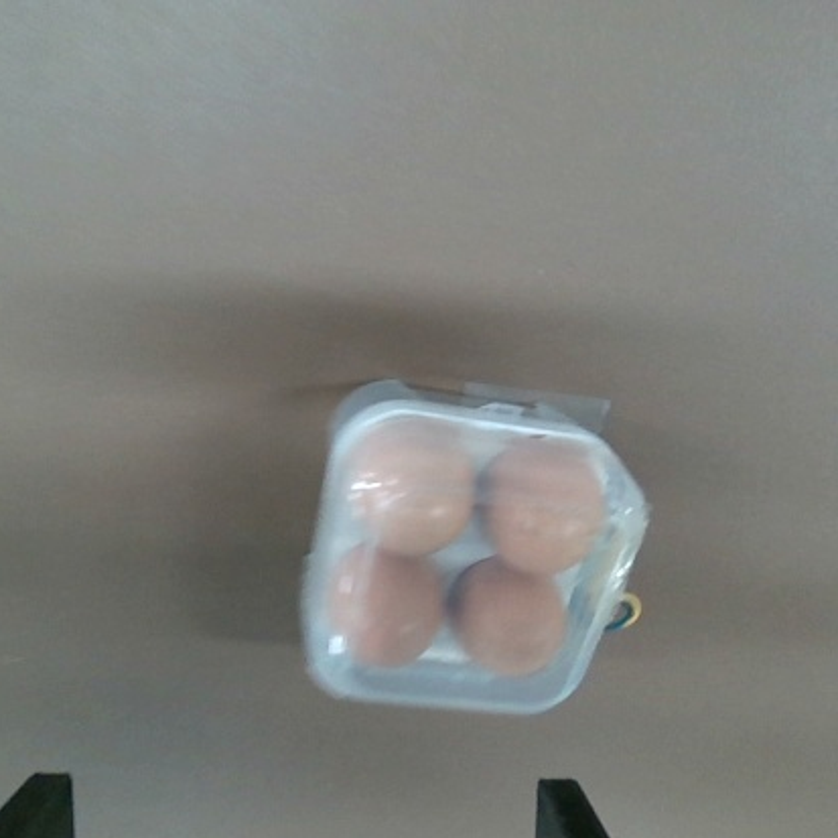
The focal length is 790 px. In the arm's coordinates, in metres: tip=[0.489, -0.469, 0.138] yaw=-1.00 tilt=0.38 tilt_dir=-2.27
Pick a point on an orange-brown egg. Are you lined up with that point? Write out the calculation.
Orange-brown egg: at (412, 467)
Where the gripper would land: (283, 492)
Error right in the picture ~ 0.041 m
Error up in the picture ~ 0.026 m
Picture right, in the arm's axes = (cos(yaw), sin(yaw)) = (cos(-1.00), sin(-1.00)) = (0.540, -0.841)
Picture up, in the arm's axes = (-sin(yaw), cos(yaw)) = (0.841, 0.540)
Move = error right * picture right + error up * picture up = 0.041 * (0.540, -0.841) + 0.026 * (0.841, 0.540) = (0.044, -0.020) m
New position = tip + move = (0.489, -0.469) + (0.044, -0.020) = (0.533, -0.489) m
Distance to move = sqrt(0.044**2 + (-0.020)**2) = 0.048 m
Lined up (within 0.02 m)? 0.048 >= 0.02, so no
